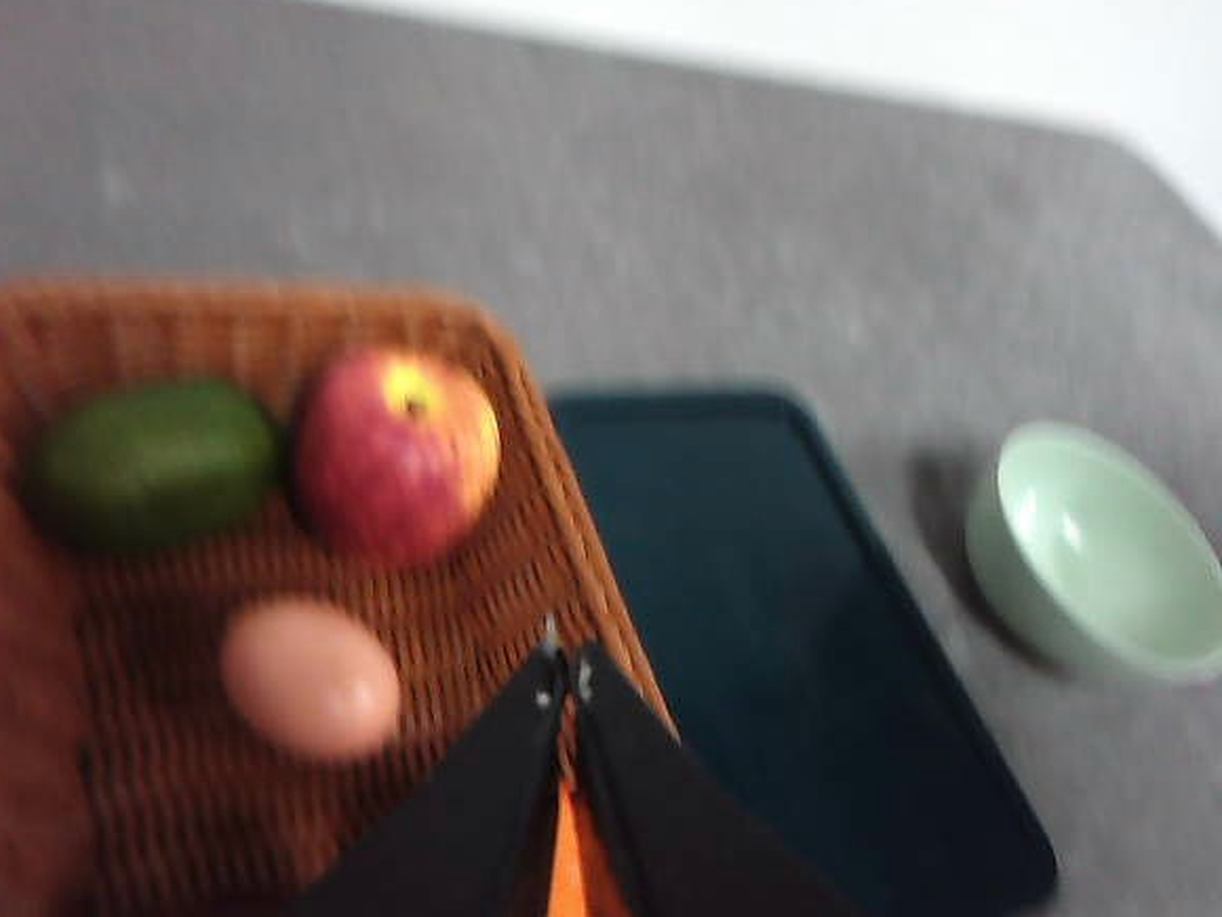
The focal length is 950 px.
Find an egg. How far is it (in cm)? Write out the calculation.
Location: (306, 675)
Endpoints: (222, 678), (397, 678)
Apparent size = 397 − 222 = 175 px
True size ≈ 5.2 cm
Distance from the camera = focal length × true size / apparent size = 950 × 5.2 / 175 = 28.2 cm
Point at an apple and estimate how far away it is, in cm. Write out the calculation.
Location: (395, 439)
Endpoints: (371, 556), (421, 355)
Apparent size = √((421 − 371)² + (556 − 355)²) = 207 px
True size ≈ 7.4 cm
Distance from the camera = focal length × true size / apparent size = 950 × 7.4 / 207 = 34.0 cm
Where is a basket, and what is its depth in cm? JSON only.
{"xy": [100, 802], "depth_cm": 28.0}
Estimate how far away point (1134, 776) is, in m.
0.458
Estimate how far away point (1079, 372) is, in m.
0.671
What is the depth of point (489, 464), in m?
0.336
